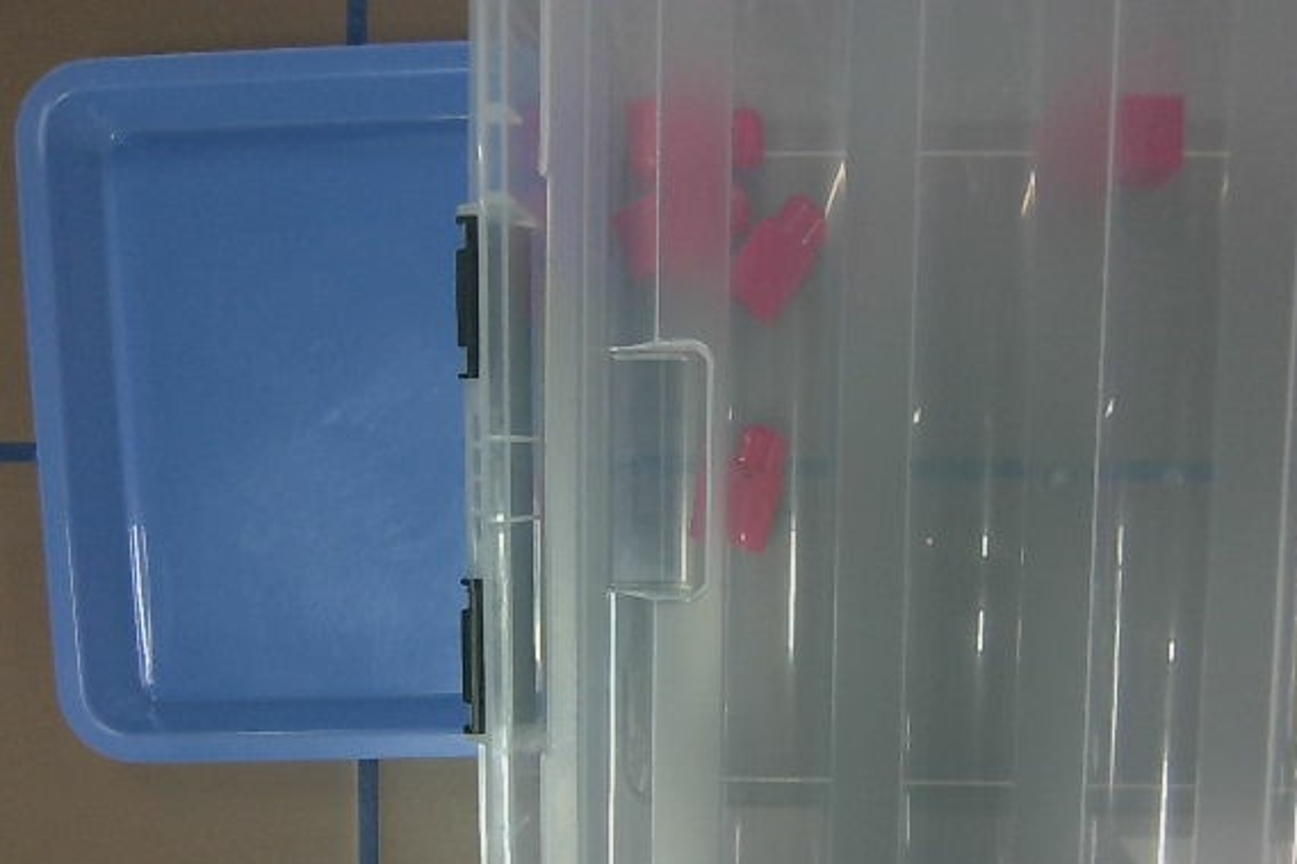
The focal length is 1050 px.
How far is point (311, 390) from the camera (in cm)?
52.1
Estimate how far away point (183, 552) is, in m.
0.531
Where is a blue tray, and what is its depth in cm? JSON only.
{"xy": [240, 229], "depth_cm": 51.5}
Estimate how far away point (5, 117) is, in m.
0.513
